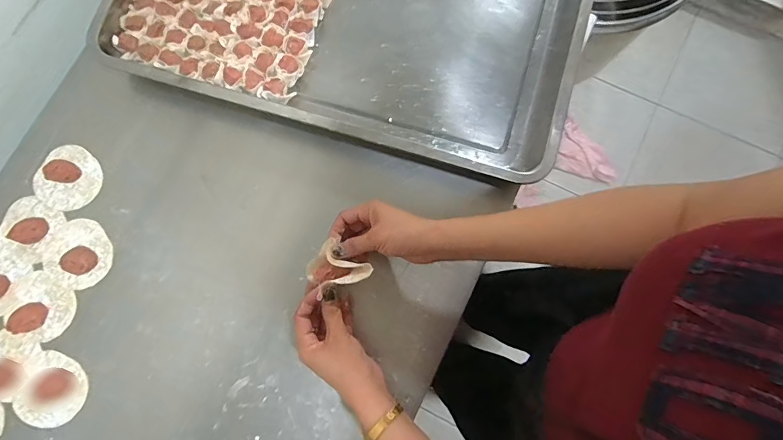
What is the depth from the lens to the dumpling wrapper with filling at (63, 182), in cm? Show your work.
Opposite edges: (32, 179), (103, 179)
Actual span parallel to the image plane ≈ 9.0 cm
Span in pixels = 103 - 32 = 71 px
Focal length ≈ 420 px
Distance from the camera = focal length · actual span / span in pixels = 420 · 9.0 / 71 = 53.2 cm
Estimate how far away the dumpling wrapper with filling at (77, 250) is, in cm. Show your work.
Opposite edges: (41, 255), (113, 255)
Actual span parallel to the image plane ≈ 8.8 cm
Span in pixels = 113 - 41 = 72 px
Distance from the camera = focal length · actual span / span in pixels = 420 · 8.8 / 72 = 51.3 cm
